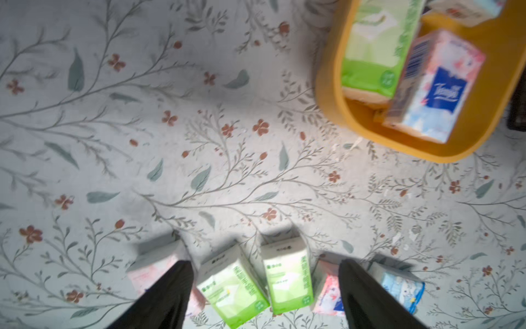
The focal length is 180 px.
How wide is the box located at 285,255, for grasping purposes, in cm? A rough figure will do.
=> I'd estimate 5 cm.
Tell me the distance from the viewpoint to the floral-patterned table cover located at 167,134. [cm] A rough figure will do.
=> Roughly 19 cm from the viewpoint.
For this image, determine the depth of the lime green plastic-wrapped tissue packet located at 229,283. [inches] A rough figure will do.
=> That's 8 in.
